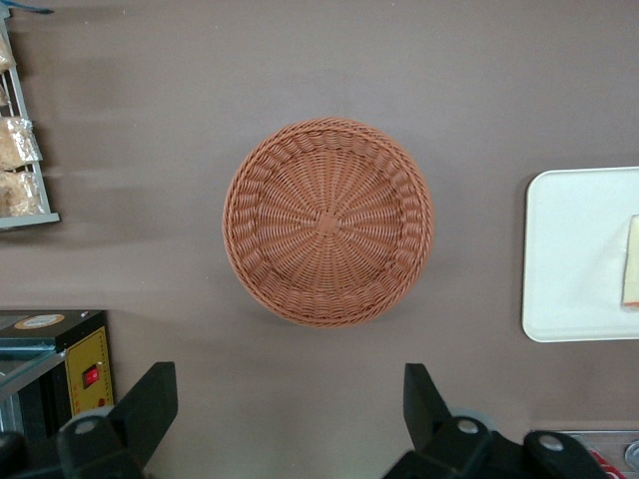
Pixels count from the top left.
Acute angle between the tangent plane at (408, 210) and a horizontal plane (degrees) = 55
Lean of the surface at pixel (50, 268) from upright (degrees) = 90
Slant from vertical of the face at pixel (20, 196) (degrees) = 70
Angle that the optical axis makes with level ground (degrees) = 81
